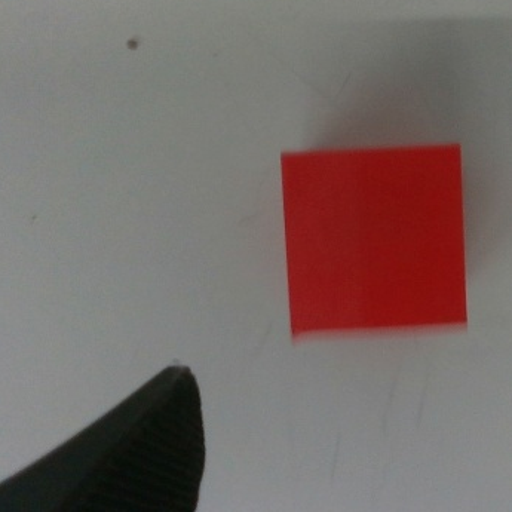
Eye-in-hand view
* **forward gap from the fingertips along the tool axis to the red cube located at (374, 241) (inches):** 2.5
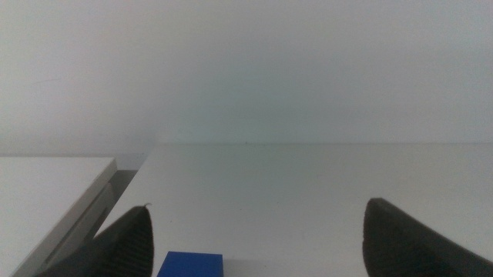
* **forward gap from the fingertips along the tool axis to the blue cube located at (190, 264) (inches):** 5.6
